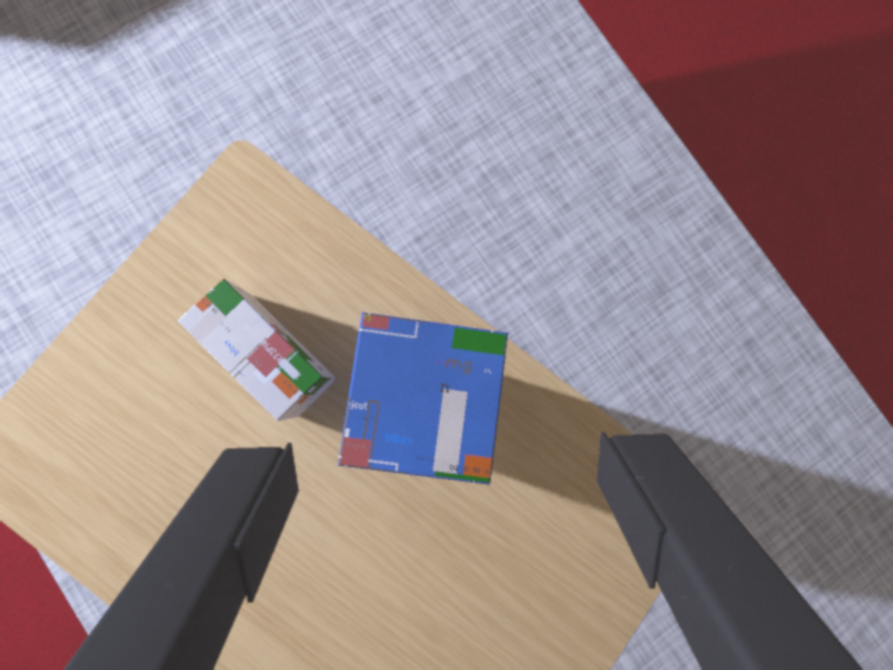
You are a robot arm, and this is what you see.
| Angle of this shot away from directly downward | 8 degrees |
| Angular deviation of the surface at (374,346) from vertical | 90 degrees |
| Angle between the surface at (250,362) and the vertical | 90 degrees |
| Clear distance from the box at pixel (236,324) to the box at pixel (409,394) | 3.1 cm |
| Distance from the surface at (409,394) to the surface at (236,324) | 16.0 cm |
